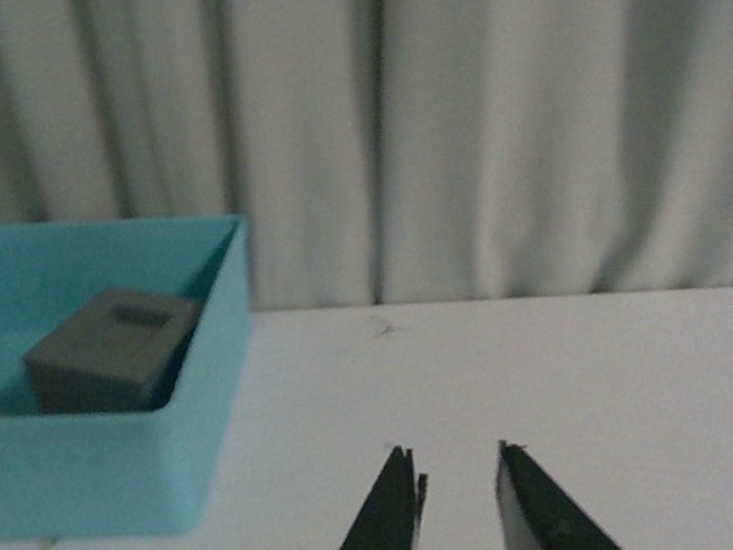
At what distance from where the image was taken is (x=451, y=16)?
17.71 inches

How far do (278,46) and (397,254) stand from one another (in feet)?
0.608

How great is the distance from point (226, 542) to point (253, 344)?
7.51 inches

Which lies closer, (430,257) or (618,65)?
(618,65)

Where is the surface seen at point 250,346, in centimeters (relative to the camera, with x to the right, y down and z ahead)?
(-9.4, 5.8, 56.1)

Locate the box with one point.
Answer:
(23,474)

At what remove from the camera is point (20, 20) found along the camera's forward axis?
0.450 metres

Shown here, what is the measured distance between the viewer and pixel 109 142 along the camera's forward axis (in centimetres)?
51.1

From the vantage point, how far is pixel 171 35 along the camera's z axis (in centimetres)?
45.5

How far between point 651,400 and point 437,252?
19.6 centimetres

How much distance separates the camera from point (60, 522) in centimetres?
39.8

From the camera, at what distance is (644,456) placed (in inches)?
17.56

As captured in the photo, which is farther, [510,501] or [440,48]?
[440,48]

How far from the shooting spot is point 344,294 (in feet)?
1.930

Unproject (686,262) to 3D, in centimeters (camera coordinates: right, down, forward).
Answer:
(27.0, -1.0, 58.3)

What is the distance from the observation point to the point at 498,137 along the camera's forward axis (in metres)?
0.501

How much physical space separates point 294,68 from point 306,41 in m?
0.020
